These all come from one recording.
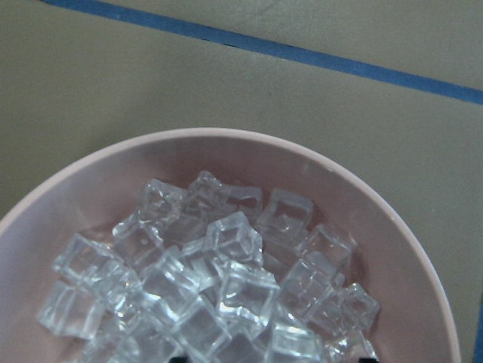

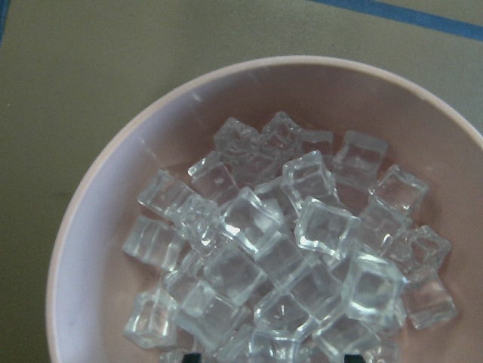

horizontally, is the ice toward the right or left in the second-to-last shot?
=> left
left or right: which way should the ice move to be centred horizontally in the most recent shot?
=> left
